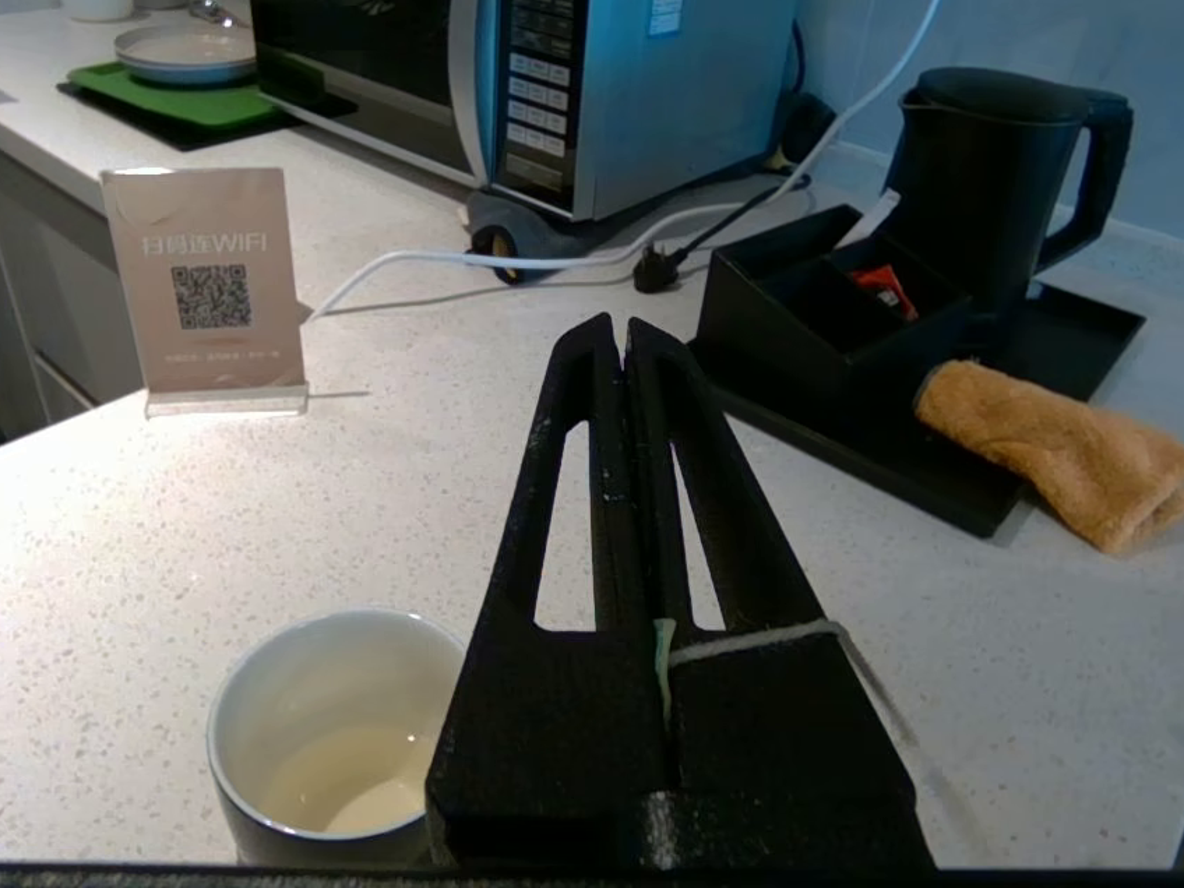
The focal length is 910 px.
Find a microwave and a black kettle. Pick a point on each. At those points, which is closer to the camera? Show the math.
Microwave: pixel (524, 31), depth: about 73.4 cm
Black kettle: pixel (996, 122), depth: about 60.5 cm
Compare the depths: 60.5 < 73.4
Answer: black kettle
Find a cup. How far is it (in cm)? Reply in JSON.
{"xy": [333, 701], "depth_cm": 32.0}
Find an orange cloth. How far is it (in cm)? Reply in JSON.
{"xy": [1102, 464], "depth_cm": 52.7}
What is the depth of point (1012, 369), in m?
0.677
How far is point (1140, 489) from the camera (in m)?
0.513
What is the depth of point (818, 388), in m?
0.579
